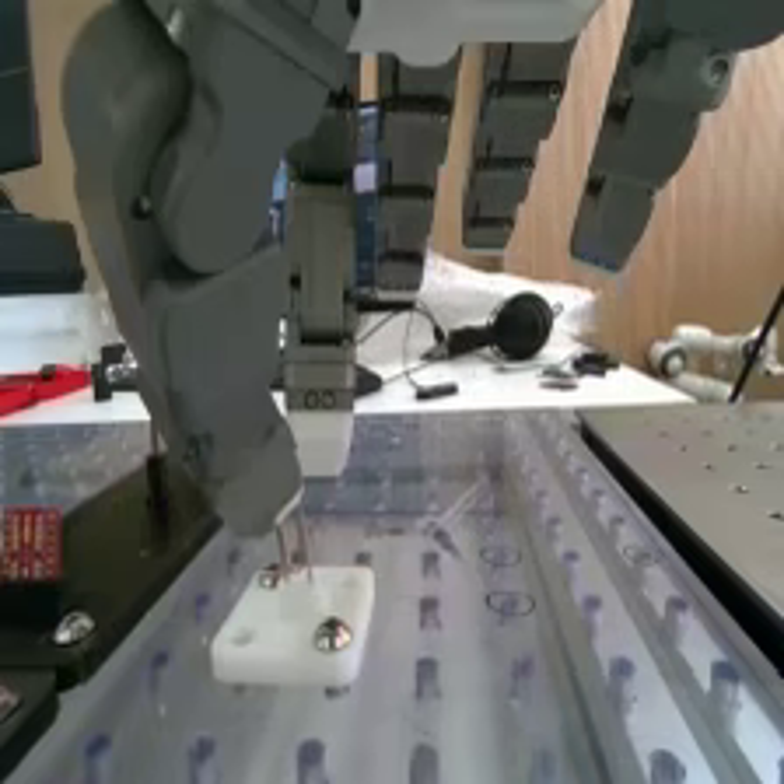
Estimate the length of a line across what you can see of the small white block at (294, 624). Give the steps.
True size ≈ 4.0 cm
Endpoints: (226, 622), (366, 628)
Apparent size = √((366 - 226)² + (628 - 622)²) = 140 px
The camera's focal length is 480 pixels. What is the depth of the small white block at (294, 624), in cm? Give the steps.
Distance from the camera = focal length × true size / apparent size = 480 × 4.0 / 140 = 13.7 cm
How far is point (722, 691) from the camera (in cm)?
11.4
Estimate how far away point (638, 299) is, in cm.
248.4
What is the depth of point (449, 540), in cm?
18.6
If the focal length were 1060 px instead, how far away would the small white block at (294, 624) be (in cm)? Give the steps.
Distance from the camera = focal length × true size / apparent size = 1060 × 4.0 / 140 = 30.3 cm
